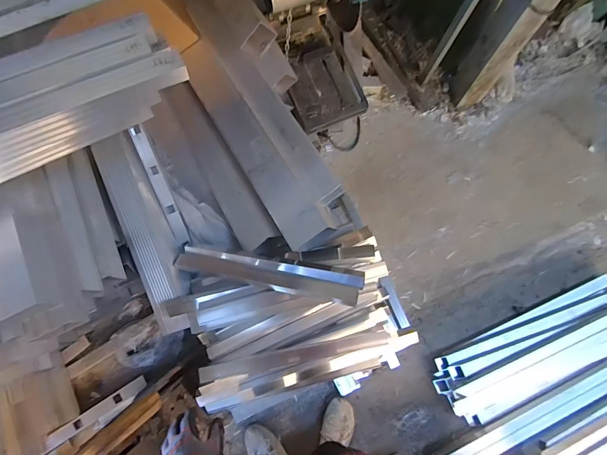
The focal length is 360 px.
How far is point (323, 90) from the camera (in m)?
1.288
